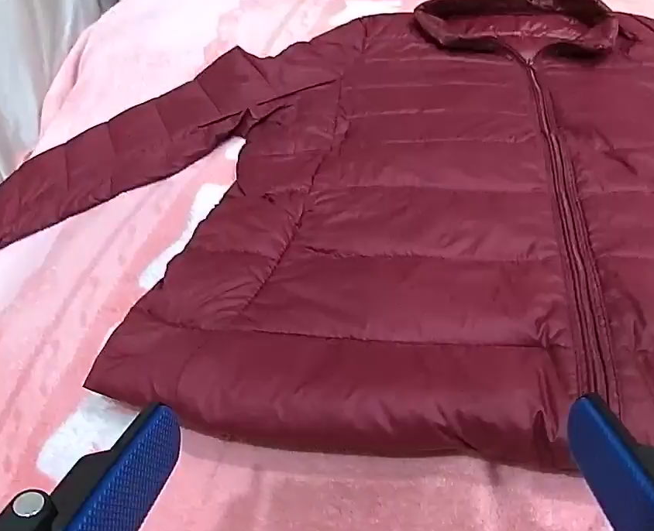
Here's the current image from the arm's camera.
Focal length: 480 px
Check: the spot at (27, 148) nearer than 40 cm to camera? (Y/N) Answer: N.
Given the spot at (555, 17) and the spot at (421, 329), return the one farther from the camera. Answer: spot at (555, 17)
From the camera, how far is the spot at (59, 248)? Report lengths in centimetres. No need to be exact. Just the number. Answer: 38
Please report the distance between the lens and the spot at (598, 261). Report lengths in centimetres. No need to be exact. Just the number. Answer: 23
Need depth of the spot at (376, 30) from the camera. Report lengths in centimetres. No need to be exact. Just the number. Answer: 52
